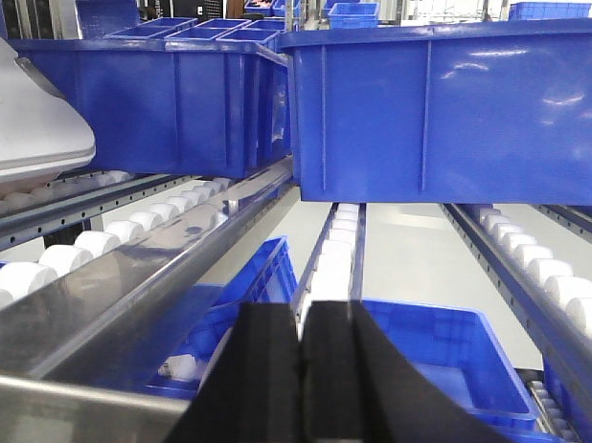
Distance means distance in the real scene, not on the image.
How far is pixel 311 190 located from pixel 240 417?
434 millimetres

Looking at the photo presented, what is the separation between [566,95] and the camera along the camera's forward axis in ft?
1.44

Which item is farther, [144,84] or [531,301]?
[144,84]

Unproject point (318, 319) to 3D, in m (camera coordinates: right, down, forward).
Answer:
(0.005, 0.021, 0.105)

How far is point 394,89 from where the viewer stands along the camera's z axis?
455 millimetres

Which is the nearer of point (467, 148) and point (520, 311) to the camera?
point (520, 311)

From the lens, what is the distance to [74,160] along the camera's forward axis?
0.48 meters

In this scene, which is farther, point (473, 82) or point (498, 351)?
point (498, 351)

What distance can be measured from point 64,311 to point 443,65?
0.39m

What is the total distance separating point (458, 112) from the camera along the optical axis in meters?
0.45

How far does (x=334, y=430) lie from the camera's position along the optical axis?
0.07m

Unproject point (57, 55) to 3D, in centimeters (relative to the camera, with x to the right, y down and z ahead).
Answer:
(-29.1, -20.3, 57.9)

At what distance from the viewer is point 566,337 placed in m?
0.27

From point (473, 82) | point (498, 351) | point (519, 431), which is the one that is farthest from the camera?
point (498, 351)

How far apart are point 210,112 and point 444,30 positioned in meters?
0.29

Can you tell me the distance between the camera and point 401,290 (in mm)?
2158

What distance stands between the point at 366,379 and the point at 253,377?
0.02m

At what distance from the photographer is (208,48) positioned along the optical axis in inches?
22.32

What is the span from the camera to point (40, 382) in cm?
13.1

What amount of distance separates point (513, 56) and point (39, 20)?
0.69 metres

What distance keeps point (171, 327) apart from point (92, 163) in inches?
17.84

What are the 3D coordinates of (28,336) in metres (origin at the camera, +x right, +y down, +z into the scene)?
(-0.093, 0.040, 0.168)

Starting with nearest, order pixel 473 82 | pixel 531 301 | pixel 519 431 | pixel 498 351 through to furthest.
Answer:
pixel 531 301 → pixel 473 82 → pixel 519 431 → pixel 498 351
